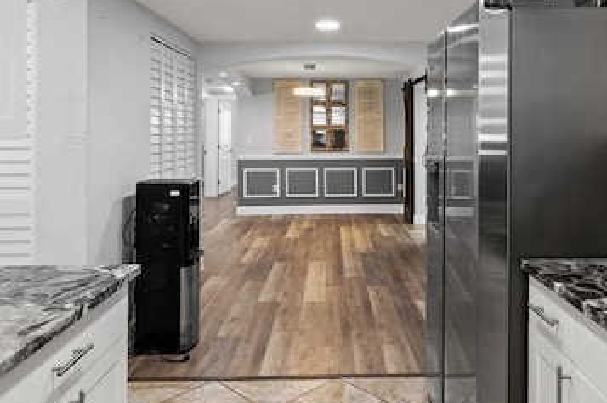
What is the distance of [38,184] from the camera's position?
2841 mm

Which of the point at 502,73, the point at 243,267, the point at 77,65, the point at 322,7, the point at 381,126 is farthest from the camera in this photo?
the point at 381,126

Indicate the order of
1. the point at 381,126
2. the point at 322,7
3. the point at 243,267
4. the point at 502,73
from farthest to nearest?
the point at 381,126
the point at 243,267
the point at 322,7
the point at 502,73

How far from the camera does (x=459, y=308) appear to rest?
2071mm

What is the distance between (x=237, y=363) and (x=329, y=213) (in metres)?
5.45

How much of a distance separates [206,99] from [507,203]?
31.1 ft

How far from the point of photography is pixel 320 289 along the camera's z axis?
15.0 ft

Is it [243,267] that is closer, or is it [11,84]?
[11,84]

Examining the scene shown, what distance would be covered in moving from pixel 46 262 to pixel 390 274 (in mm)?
3083

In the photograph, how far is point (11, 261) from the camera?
2.88 meters

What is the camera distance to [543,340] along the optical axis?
63.6 inches

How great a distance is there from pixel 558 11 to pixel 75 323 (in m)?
1.73

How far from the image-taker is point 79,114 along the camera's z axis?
2788mm

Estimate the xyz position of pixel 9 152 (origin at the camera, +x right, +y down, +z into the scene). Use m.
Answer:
(-1.55, -0.28, 2.82)

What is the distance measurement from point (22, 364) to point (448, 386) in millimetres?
1681

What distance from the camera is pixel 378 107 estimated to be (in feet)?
26.8

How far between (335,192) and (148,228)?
5.45 meters

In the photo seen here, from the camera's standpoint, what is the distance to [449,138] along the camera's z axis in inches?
83.0

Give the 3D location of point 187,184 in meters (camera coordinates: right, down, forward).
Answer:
(-0.70, -0.12, 3.19)

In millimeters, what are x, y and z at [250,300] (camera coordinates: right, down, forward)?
(-417, 784, 4353)

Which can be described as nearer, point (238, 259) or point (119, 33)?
point (119, 33)

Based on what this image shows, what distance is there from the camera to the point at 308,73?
786 centimetres
